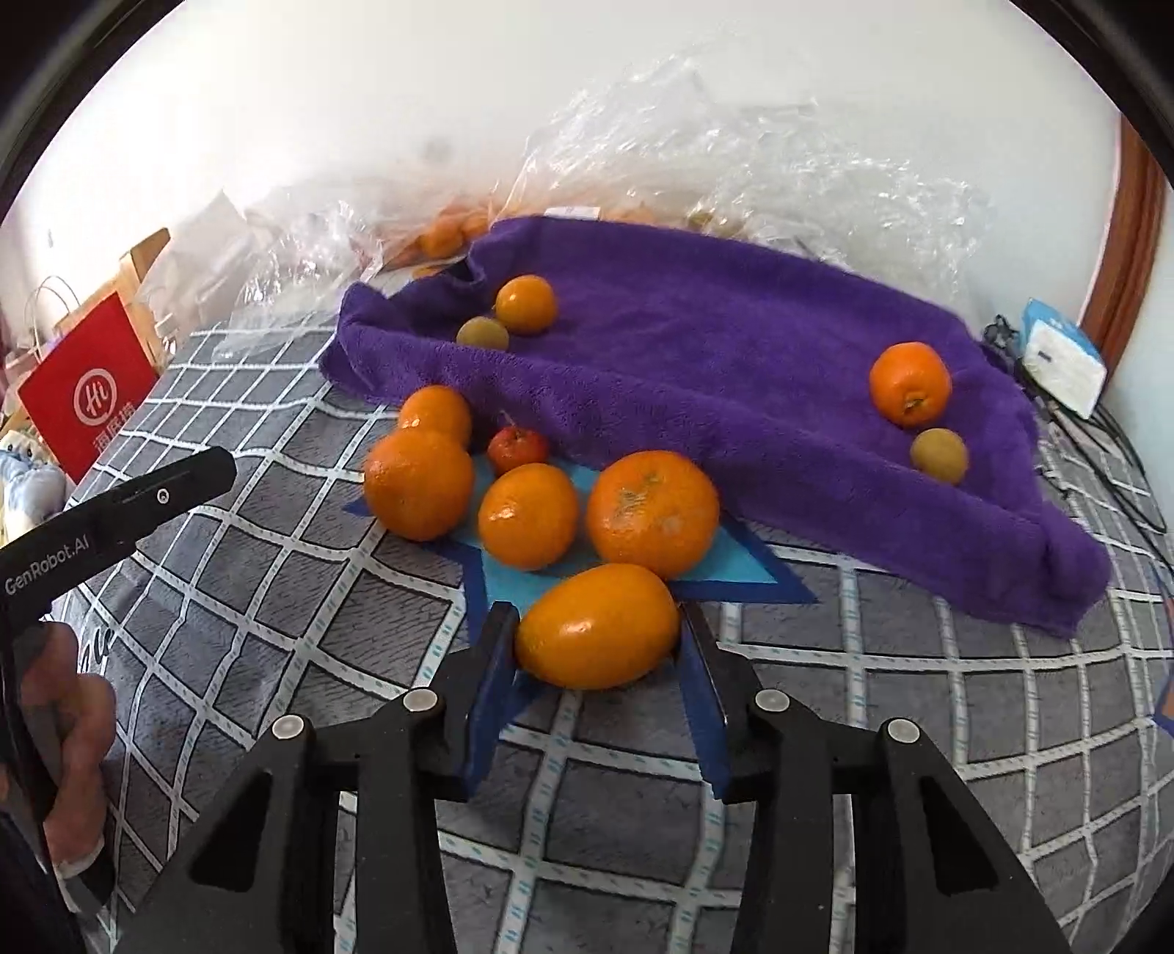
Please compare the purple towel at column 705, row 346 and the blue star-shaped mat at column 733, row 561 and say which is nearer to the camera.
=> blue star-shaped mat
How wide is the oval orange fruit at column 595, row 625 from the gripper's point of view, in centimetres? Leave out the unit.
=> 4.0
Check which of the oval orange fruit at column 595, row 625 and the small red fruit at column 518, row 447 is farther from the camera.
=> small red fruit
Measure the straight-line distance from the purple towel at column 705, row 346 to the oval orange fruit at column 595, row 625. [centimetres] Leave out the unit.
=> 17.8
